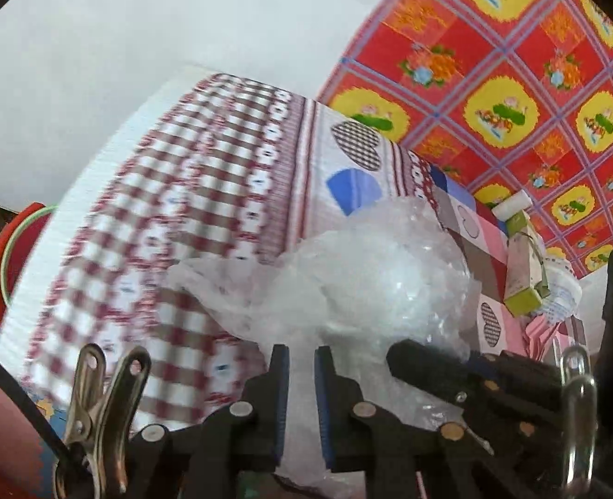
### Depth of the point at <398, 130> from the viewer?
Roughly 37.4 cm.

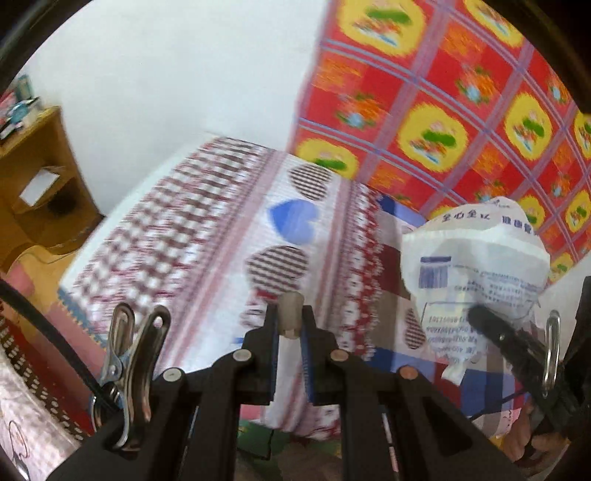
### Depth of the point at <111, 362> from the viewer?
Roughly 6.1 cm.

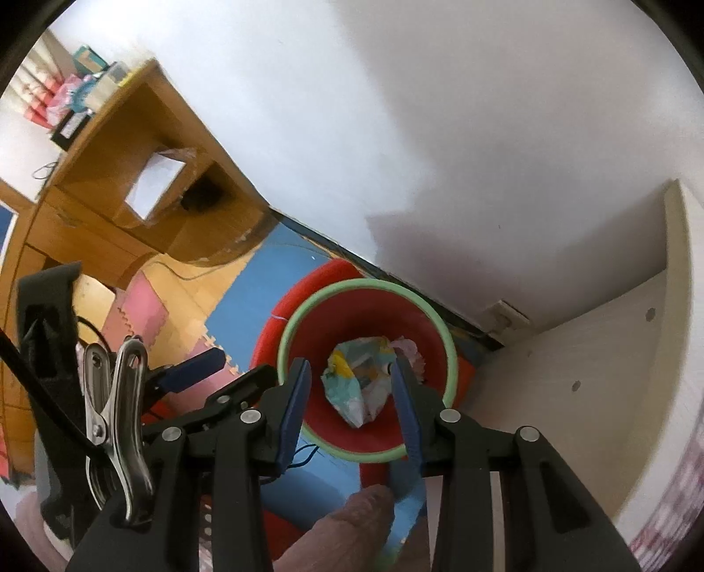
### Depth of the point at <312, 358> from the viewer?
Roughly 43.8 cm.

